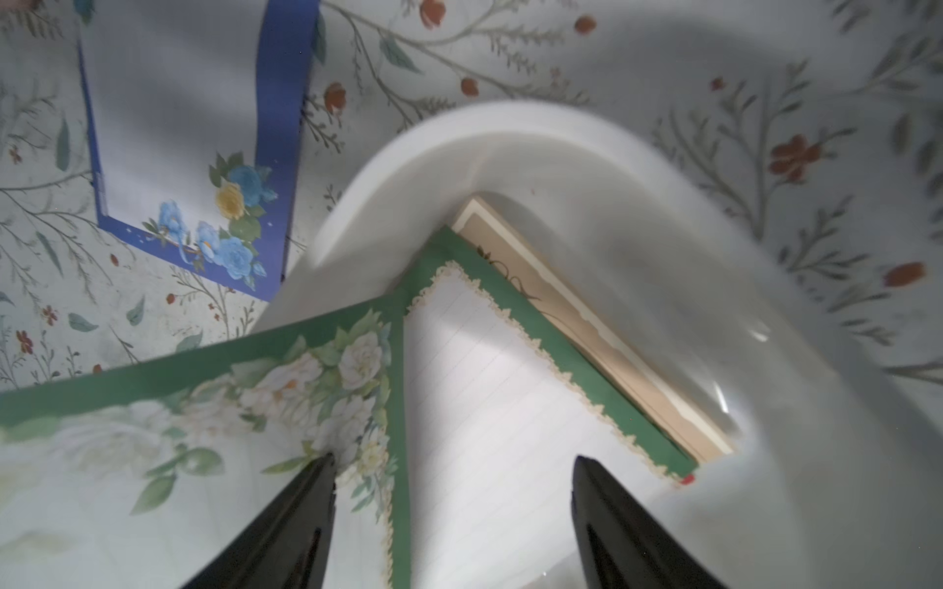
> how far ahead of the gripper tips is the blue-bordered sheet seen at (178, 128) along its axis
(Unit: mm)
125 millimeters
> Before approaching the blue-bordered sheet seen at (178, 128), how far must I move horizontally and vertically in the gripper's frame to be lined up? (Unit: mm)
Left: 147 millimeters, up: 81 millimeters
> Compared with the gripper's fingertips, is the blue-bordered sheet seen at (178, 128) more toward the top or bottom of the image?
Top
